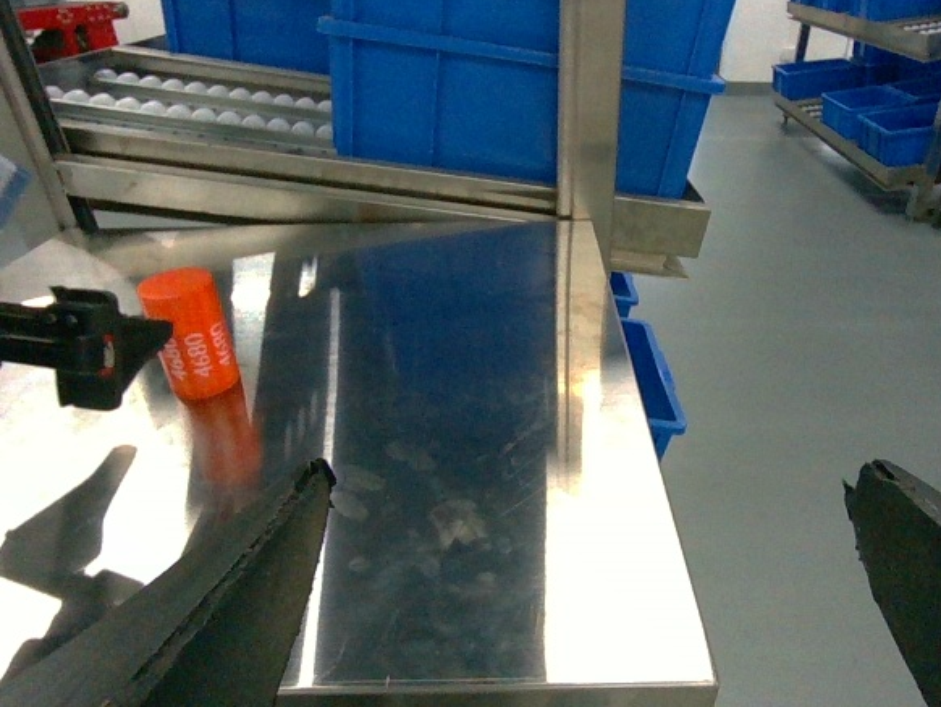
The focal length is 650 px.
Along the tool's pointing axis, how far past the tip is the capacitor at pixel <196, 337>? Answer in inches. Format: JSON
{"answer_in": 11.8}
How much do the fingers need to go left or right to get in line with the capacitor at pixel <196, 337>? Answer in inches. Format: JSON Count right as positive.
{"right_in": -9.4}
